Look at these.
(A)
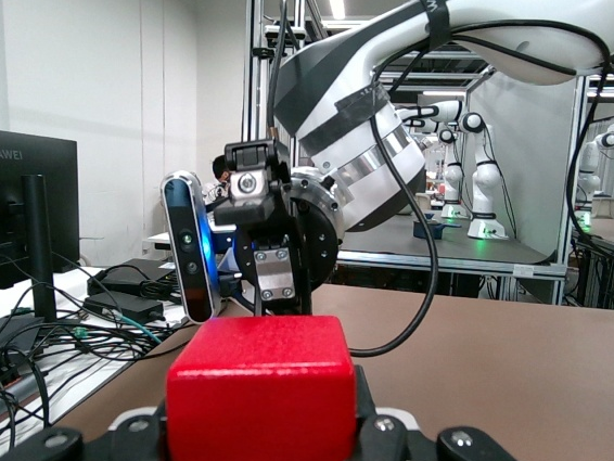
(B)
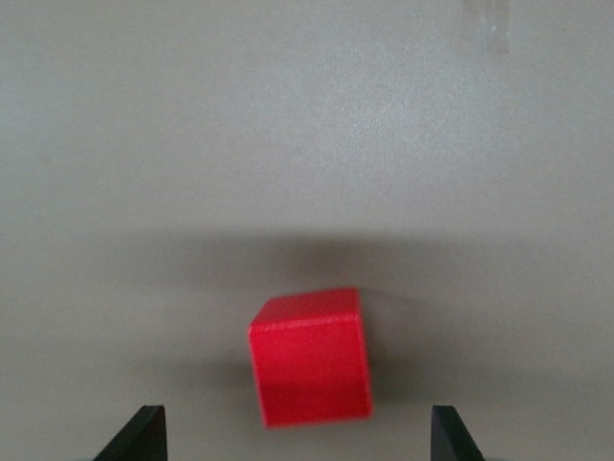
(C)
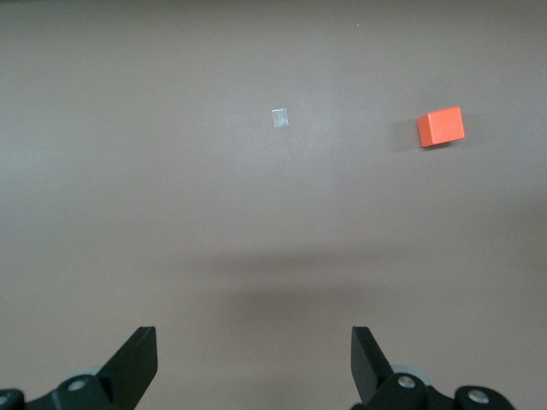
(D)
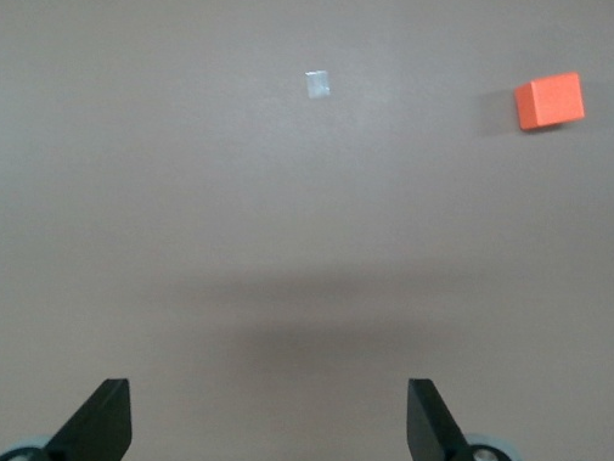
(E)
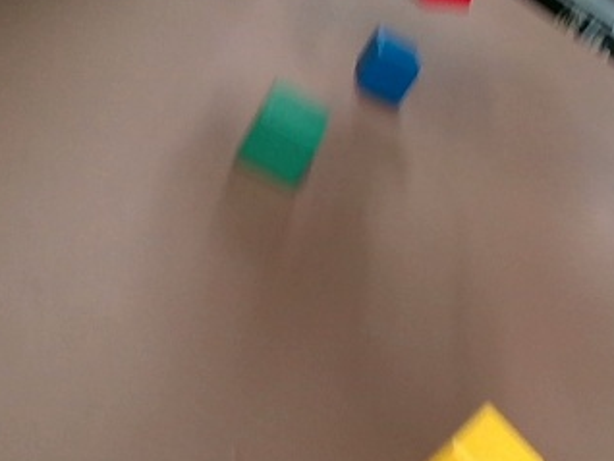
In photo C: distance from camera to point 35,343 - 621 mm
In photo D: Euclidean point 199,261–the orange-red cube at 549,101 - 437 mm
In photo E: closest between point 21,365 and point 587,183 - point 21,365
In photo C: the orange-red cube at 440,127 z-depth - 512 mm
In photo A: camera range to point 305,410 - 105 mm
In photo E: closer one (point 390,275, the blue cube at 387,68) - point 390,275
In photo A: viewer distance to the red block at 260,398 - 104 mm
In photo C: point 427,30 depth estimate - 539 mm
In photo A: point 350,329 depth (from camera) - 983 mm
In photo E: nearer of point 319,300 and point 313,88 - point 319,300
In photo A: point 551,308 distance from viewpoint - 1194 mm
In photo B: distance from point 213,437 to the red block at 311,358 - 99 mm
